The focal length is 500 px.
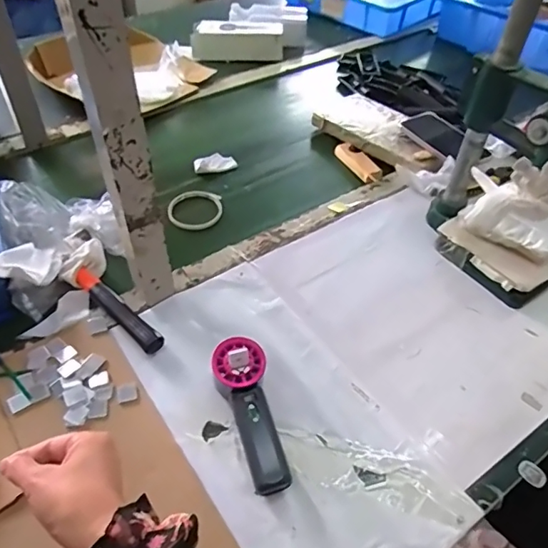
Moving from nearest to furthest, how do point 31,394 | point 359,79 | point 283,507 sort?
point 283,507 < point 31,394 < point 359,79

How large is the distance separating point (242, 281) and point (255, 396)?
19.6 centimetres

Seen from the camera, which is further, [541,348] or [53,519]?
[541,348]

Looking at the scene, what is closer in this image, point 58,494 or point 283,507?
point 58,494

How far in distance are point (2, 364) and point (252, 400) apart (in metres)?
0.297

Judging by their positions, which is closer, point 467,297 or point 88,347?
point 88,347

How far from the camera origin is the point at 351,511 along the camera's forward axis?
48.2 centimetres

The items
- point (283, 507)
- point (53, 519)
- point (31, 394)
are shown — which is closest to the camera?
point (53, 519)

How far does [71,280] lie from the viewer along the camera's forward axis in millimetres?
648

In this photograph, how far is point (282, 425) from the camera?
0.530 m

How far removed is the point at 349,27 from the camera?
127.8cm

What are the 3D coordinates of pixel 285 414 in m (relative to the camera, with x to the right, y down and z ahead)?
(0.012, 0.153, 0.538)

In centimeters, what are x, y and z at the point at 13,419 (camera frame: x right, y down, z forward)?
(-27.6, 15.4, 52.4)

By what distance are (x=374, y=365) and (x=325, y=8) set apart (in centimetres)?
113.8

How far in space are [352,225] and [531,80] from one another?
0.980 ft

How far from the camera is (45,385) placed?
551mm

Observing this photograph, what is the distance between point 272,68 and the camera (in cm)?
113.3

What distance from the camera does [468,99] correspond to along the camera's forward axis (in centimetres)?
64.0

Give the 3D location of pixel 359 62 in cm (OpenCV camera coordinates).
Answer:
(19.1, -46.9, 110.0)

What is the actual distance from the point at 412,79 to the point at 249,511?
919 millimetres

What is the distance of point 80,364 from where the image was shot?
0.570 meters

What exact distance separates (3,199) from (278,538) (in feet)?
1.833

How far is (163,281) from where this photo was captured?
61.9cm
